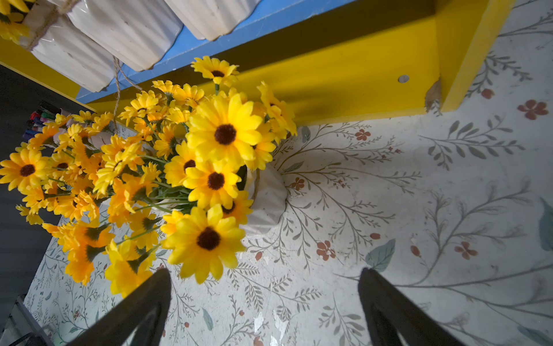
1. What is the up/down distance the TCP must travel in the tool frame to align with the white ribbed sunflower pot near x=64, y=49? Reply in plain English.
Target offset 103 mm up.
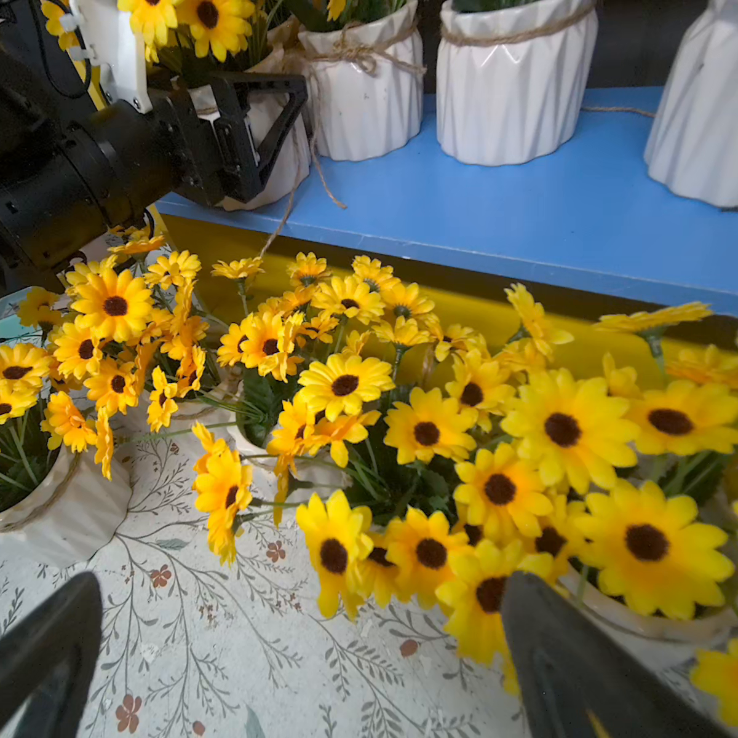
2. What is the up/down distance the TCP must travel in the tool frame to align with the sunflower near x=567, y=421? Reply in plain English.
Target offset 7 mm up.
